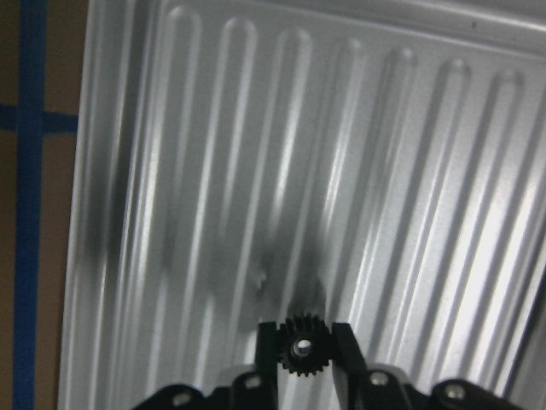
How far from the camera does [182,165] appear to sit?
15.5 centimetres

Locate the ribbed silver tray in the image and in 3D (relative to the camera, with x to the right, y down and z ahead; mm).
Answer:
[384, 170], at (43, -14, 155)

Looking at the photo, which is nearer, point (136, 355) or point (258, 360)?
point (258, 360)

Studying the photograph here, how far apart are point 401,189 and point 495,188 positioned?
37 mm

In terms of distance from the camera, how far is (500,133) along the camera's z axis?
152 mm

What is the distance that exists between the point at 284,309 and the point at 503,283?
91mm

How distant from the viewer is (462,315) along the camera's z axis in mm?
166

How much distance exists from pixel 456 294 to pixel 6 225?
187 mm

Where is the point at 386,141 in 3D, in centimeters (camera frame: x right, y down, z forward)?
(4.3, -2.4, 15.3)

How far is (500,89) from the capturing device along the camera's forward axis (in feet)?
0.488

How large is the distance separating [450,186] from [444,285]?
41 mm

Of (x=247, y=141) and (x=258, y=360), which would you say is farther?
(x=247, y=141)

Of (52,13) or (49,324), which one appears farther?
(49,324)

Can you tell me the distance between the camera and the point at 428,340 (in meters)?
0.168

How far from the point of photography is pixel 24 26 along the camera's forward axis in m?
0.146

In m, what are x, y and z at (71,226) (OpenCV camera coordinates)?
(-0.081, 0.009, 0.158)

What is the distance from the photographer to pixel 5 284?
16.6cm

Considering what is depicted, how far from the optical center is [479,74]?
0.148m
